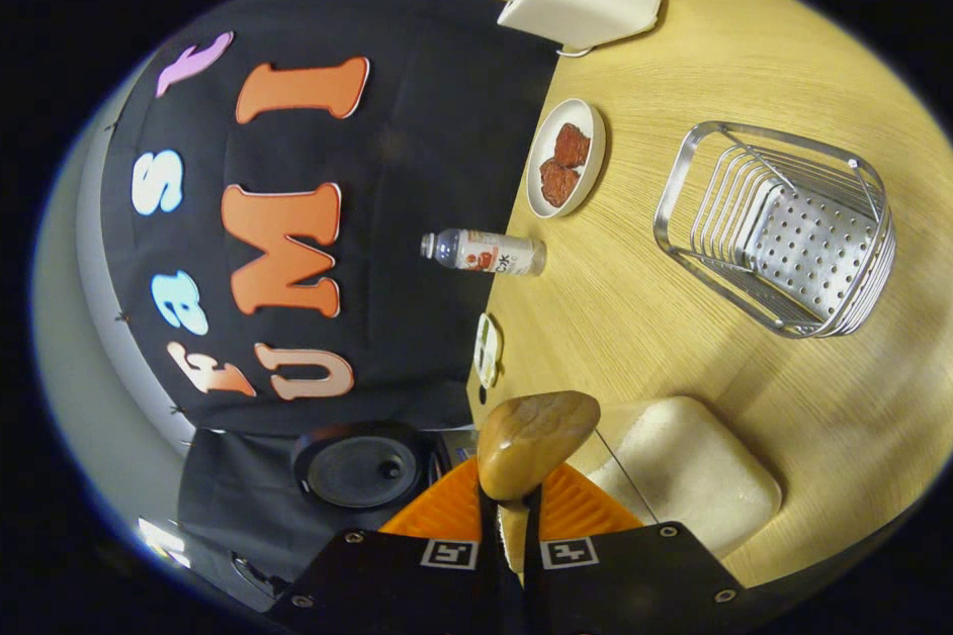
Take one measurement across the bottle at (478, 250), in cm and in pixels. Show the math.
Actual size ≈ 19.1 cm
Opposite edges: (422, 244), (546, 258)
Apparent size = √((546 - 422)² + (258 - 244)²) = 125 px
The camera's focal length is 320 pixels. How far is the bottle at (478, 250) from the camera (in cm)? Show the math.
Distance from the camera = focal length · actual size / apparent size = 320 · 19.1 / 125 = 48.9 cm
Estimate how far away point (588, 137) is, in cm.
38.3
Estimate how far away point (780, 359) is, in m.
0.158
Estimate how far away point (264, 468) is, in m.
0.854
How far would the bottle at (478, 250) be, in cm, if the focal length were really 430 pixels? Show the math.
Distance from the camera = focal length · actual size / apparent size = 430 · 19.1 / 125 = 65.7 cm
